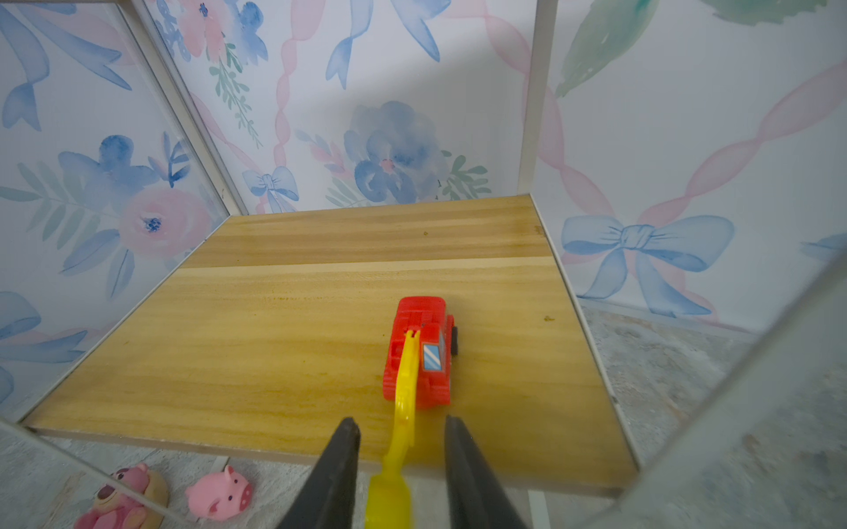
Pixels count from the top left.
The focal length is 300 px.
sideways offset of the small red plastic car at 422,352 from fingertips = 10 mm right.
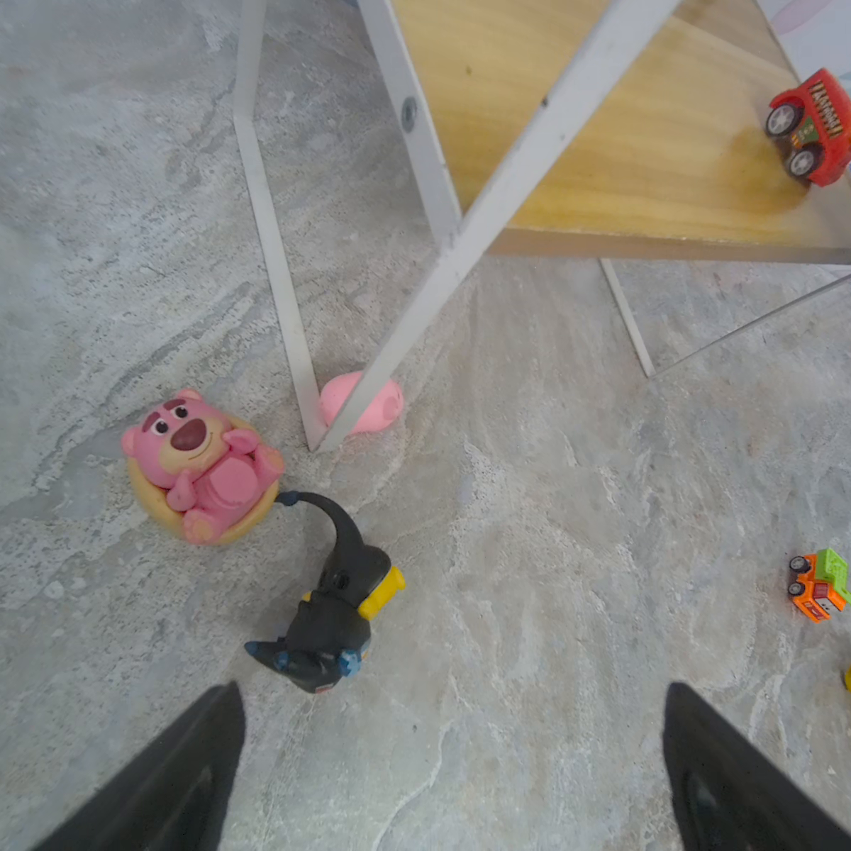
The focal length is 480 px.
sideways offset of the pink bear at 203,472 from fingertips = 98 mm left.
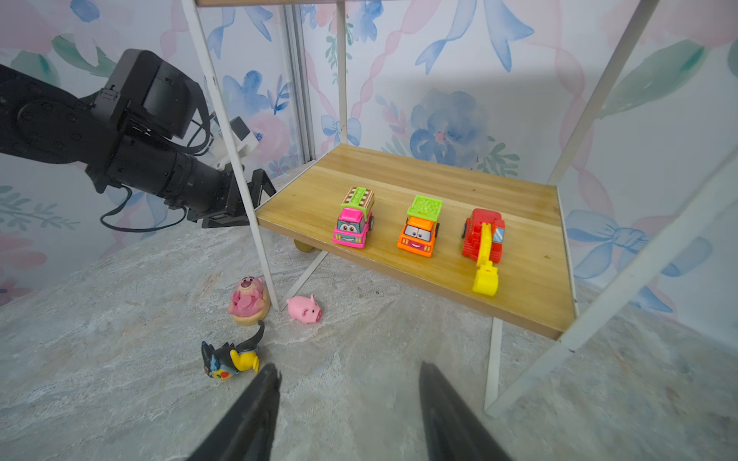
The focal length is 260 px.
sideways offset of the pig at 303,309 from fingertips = 58 mm left.
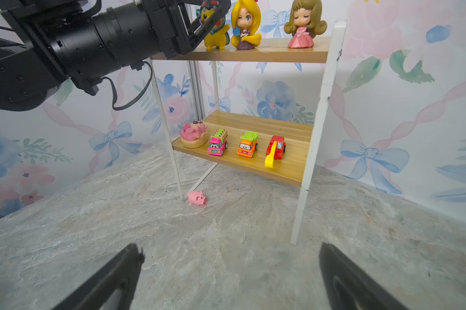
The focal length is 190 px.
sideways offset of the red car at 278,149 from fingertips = 90 mm right.
